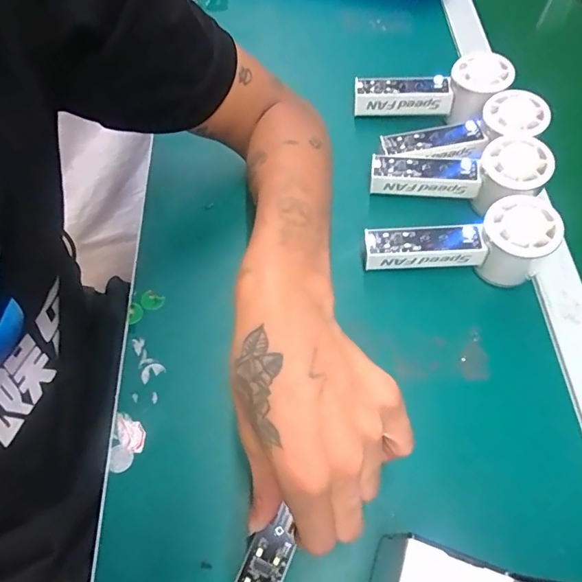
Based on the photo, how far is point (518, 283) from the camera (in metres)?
0.394

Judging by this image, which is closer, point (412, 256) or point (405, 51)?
point (412, 256)

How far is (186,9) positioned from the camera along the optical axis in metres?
0.310

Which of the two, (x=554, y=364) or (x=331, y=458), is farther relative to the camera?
(x=554, y=364)

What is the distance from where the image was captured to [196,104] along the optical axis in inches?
13.89

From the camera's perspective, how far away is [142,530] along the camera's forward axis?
30.6 centimetres

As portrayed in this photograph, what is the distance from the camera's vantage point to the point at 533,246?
353 mm

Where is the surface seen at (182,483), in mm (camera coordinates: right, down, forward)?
(-76, 134, 320)

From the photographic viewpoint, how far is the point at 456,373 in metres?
0.363

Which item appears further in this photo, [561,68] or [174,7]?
[561,68]

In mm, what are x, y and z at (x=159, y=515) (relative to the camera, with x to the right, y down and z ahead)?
(-89, 153, 311)

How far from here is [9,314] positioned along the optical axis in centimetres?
30.1

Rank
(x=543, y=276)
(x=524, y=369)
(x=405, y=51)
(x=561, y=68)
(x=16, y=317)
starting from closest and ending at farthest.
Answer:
(x=16, y=317) < (x=524, y=369) < (x=543, y=276) < (x=405, y=51) < (x=561, y=68)

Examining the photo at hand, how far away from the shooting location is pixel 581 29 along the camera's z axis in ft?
2.035

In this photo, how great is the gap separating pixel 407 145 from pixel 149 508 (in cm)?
37.3

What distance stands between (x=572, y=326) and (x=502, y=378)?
8.5 cm

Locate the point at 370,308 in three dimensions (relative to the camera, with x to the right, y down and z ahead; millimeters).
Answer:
(68, 15, 393)

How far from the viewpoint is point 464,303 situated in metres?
0.391

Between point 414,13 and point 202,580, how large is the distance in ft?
2.131

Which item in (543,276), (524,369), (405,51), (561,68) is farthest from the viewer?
(561,68)

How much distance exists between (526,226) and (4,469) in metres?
0.471

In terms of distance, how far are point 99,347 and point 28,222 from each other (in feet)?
0.688

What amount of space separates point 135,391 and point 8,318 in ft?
0.330
